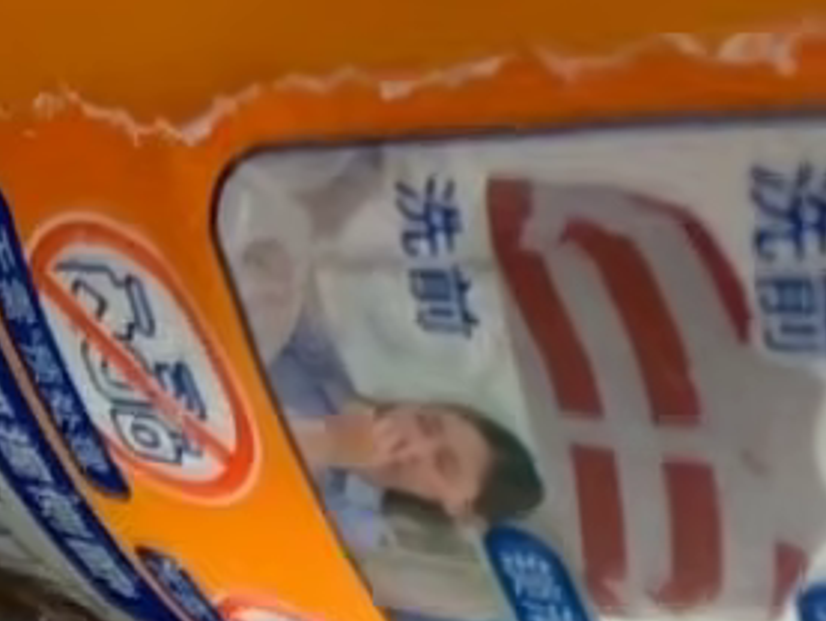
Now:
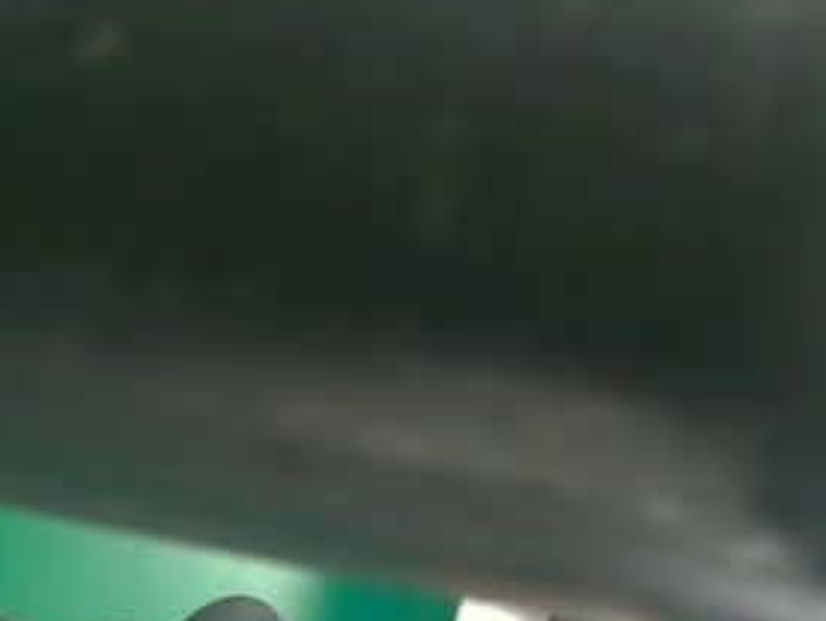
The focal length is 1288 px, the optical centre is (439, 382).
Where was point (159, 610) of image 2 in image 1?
out of view
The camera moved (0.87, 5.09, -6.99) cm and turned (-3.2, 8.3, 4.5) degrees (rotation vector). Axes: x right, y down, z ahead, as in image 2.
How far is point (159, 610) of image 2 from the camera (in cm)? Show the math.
In image 1: out of view, so can't triangulate
Depth by eye ≈ 53.8 cm
